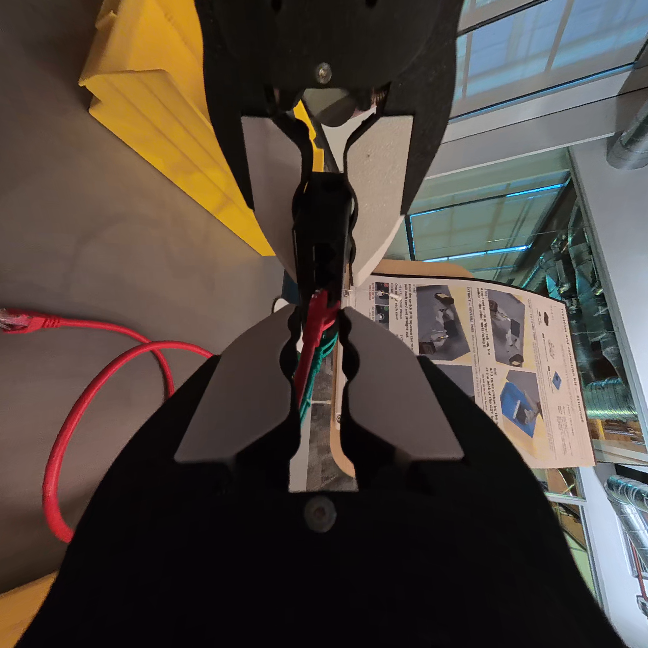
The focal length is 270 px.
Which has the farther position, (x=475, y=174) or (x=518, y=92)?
(x=475, y=174)

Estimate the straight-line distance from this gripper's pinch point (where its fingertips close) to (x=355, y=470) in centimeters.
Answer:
31.5

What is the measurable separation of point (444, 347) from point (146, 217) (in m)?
0.424

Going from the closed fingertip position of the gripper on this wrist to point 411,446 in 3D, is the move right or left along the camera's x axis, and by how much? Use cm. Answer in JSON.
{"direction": "right", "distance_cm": 2.3}

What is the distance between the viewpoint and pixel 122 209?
0.257 meters

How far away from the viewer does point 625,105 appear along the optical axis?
2.470 metres

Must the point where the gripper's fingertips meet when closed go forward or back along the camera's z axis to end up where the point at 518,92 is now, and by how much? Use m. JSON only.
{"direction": "forward", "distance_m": 2.474}

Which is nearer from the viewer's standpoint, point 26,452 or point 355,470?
point 26,452

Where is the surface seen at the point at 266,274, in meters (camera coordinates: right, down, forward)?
(-0.101, -0.088, 0.482)

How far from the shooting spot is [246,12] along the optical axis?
0.089m

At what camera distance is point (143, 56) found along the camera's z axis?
0.931 ft

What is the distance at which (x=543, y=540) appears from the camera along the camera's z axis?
50 mm

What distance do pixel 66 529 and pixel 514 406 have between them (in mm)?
520

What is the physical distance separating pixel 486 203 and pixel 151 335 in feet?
15.934

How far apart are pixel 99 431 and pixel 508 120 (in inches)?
154.74

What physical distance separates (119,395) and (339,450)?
271 mm

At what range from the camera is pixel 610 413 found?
10.067ft

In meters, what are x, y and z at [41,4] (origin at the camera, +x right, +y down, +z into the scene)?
(-0.217, -0.245, 0.209)

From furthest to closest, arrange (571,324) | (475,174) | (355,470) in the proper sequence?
(571,324), (475,174), (355,470)

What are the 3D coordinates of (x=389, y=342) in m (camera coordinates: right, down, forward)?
(0.025, 0.007, 0.102)

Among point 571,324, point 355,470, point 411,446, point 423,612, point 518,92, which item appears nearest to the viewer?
point 423,612

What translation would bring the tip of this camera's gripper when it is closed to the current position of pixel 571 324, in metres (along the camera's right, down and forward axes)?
(3.281, 0.018, 3.452)

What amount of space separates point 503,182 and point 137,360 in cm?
388.5

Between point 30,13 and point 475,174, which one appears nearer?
point 30,13

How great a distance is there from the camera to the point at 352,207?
13.6 centimetres

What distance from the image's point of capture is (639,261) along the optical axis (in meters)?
2.224

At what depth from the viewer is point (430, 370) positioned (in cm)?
8.9
